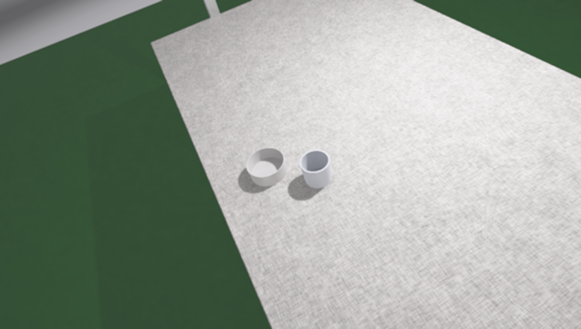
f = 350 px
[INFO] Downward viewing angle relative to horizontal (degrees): 47
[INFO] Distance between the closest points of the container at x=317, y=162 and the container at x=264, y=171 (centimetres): 5.6
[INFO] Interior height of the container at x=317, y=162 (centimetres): 6.9
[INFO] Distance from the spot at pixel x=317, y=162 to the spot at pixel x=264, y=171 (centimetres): 16.3
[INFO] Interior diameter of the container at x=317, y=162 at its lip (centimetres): 7.4
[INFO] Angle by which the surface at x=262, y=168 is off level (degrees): 0
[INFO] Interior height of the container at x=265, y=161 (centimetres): 4.1
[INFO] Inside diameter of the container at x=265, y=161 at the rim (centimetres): 10.8
